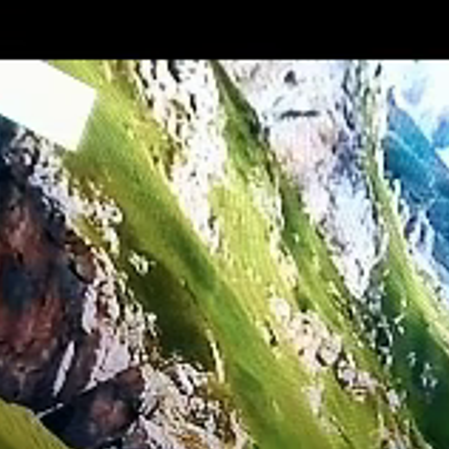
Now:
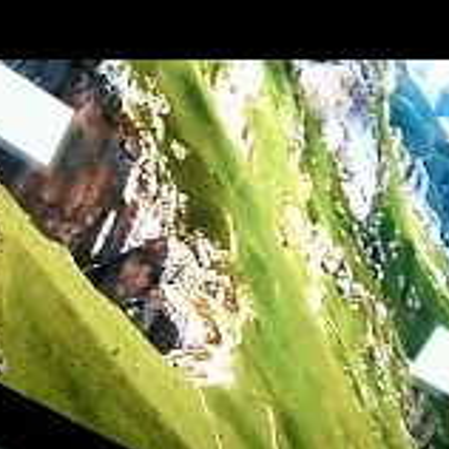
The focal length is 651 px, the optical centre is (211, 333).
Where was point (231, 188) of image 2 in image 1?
[207, 297]
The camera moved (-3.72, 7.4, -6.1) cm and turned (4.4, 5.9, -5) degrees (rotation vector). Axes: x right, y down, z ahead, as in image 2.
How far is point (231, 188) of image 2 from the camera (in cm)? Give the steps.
Same point in image 1: (207, 297)
Lens distortion: small
Without the rotation = (207, 297) rotated by (-4.4, -5.9, 5) degrees = (141, 344)
Shift in y = 344 - 188 = 156 px
Pixels from centre = 344 - 333 = 11 px
Depth = (focal length · move down - pixels from centre · move ahead) / shift = (651 · 7.4 - 11 · (-6.1)) / 156 = (4817.4 - (-67.1)) / 156 = 4884.5 / 156 = 31.3 cm
